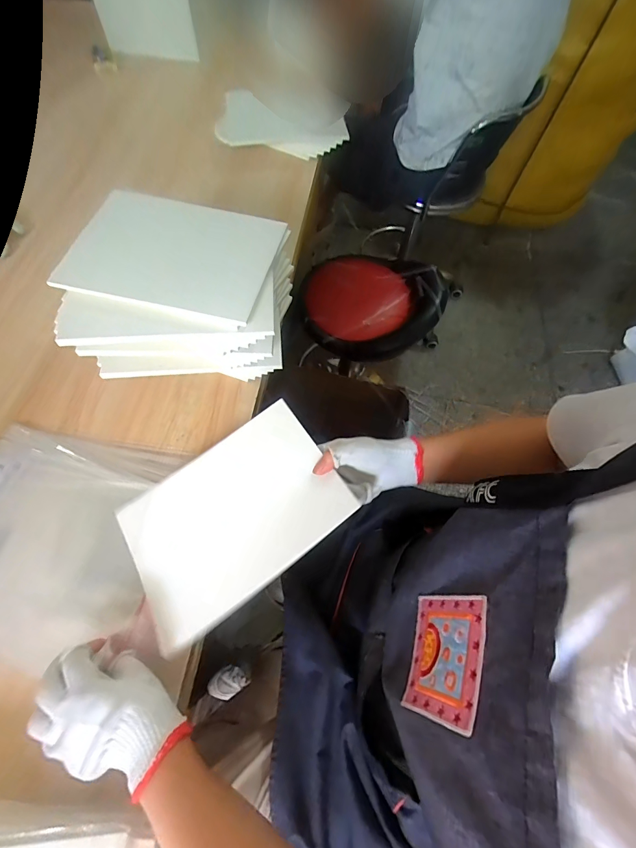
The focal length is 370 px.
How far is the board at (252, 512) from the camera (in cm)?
44.2
